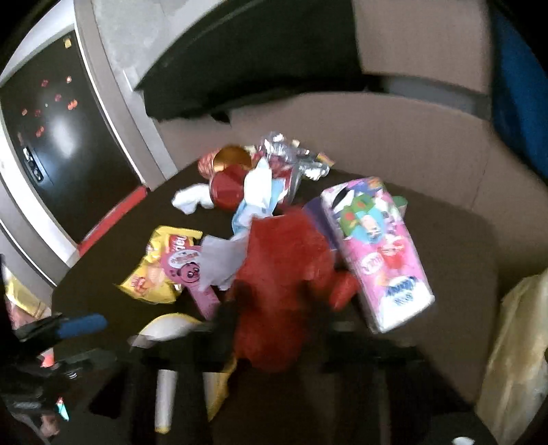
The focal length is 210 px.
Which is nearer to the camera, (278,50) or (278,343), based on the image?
(278,343)

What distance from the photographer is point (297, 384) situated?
0.12 m

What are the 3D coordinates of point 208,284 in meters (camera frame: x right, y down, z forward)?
(-0.052, 0.043, 0.162)

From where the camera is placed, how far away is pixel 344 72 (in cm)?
17.5

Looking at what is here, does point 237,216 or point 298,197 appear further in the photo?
point 298,197

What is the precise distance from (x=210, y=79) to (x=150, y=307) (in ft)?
1.19

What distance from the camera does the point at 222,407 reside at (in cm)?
11.2

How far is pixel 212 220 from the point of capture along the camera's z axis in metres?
0.27

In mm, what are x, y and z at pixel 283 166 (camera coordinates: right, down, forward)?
(12, -76, 236)

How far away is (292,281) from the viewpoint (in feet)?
0.33

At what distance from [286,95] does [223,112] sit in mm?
174

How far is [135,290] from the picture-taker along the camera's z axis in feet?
0.58

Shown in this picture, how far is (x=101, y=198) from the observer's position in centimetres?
160.0

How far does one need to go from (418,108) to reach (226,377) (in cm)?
30.3

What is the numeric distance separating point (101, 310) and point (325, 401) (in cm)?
28.3

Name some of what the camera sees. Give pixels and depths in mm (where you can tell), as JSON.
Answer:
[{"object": "pale plastic bag", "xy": [514, 342]}, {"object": "pink tissue pack", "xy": [377, 253], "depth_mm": 129}, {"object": "silver wrapper", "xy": [288, 154], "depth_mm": 255}]

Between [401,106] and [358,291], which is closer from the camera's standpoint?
[358,291]

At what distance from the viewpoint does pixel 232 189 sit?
0.23 metres
